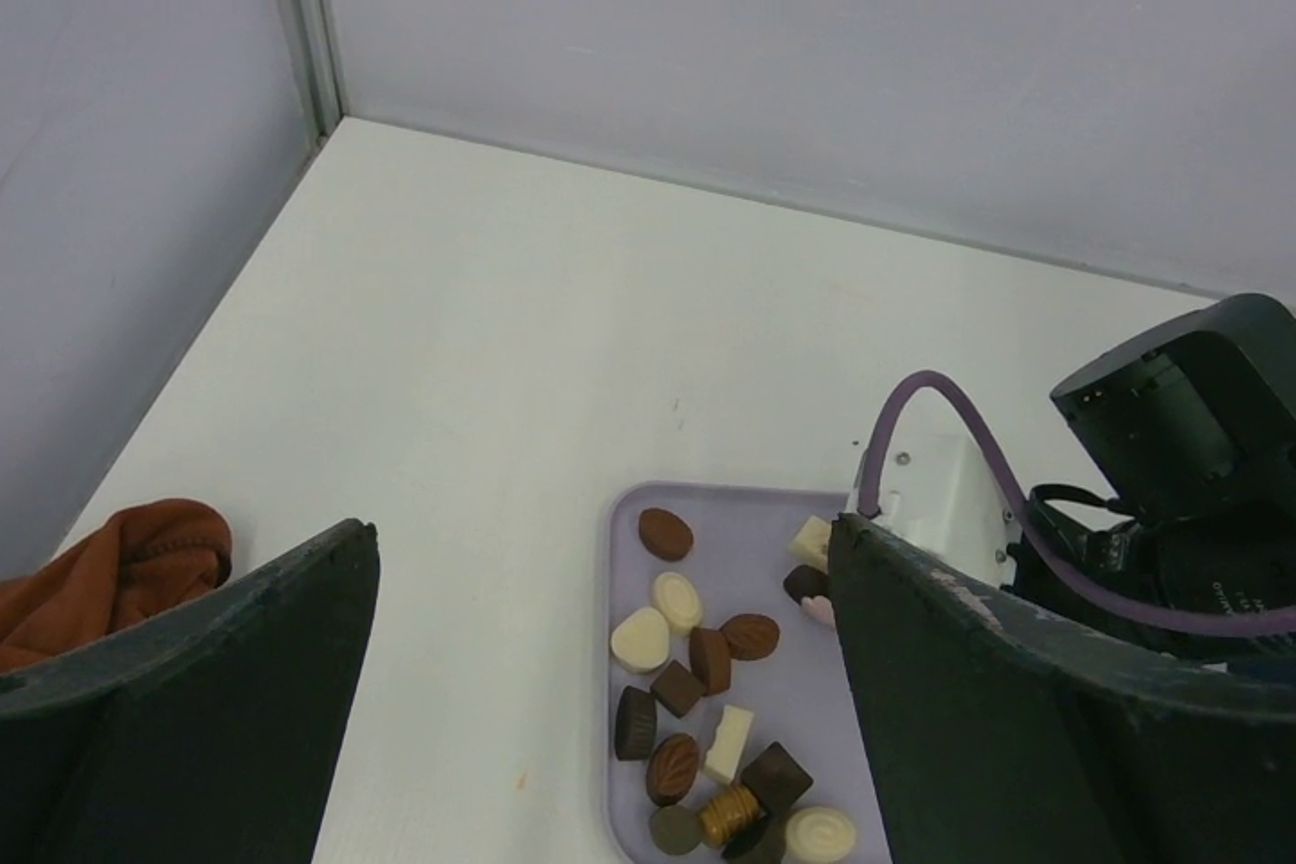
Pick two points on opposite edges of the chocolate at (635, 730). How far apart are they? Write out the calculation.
Actual size ≈ 3.4 cm
Edges: (635, 688), (635, 760)
Apparent size = 760 - 688 = 72 px
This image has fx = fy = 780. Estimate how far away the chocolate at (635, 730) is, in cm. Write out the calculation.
Depth = focal length × actual size / apparent size = 780 × 3.4 / 72 = 36.8 cm
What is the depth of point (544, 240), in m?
0.618
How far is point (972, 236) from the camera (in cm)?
69.3
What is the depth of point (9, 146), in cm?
38.8
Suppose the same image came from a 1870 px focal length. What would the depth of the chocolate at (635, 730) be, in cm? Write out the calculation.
Depth = focal length × actual size / apparent size = 1870 × 3.4 / 72 = 88.3 cm
